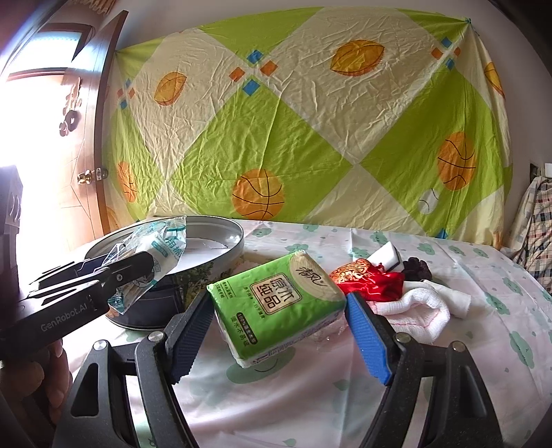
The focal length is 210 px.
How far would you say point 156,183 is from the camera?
62.3 cm

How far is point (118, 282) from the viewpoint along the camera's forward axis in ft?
0.38

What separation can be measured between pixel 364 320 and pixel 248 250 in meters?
0.34

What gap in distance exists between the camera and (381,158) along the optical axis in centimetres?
44.8

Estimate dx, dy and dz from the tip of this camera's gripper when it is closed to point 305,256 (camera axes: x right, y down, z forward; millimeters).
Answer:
(16, -24, 4)

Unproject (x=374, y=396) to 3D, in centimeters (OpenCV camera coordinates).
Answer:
(7.7, 12.9, 12.1)

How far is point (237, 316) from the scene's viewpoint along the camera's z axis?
0.327ft

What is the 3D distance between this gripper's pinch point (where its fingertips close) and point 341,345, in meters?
0.11

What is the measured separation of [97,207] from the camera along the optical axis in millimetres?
673

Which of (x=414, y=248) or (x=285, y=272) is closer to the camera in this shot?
(x=285, y=272)

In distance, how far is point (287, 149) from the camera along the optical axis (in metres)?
0.49

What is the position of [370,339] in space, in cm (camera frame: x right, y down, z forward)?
(4.0, 4.5, 7.9)

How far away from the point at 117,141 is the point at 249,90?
0.60 meters

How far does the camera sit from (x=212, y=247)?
16.04 inches

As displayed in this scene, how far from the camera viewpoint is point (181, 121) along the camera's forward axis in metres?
0.52

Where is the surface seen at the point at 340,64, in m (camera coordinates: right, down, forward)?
(0.152, -0.425, 0.373)

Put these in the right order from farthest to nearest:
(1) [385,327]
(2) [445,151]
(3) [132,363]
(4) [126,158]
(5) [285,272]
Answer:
(4) [126,158] > (2) [445,151] > (5) [285,272] > (1) [385,327] > (3) [132,363]

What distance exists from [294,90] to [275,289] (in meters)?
0.50

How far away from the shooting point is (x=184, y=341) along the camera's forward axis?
7.5 cm

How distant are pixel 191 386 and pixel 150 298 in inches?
3.84

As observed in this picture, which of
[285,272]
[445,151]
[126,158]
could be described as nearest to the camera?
[285,272]

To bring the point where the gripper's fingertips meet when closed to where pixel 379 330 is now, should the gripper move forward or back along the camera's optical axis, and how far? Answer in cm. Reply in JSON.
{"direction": "back", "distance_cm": 5.2}

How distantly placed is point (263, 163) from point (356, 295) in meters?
0.47

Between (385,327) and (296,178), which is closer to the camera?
(385,327)

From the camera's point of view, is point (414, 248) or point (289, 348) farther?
point (414, 248)

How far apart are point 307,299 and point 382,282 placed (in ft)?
0.38

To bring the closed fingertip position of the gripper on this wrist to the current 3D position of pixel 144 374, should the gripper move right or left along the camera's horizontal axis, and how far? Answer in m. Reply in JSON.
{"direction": "left", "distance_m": 0.047}
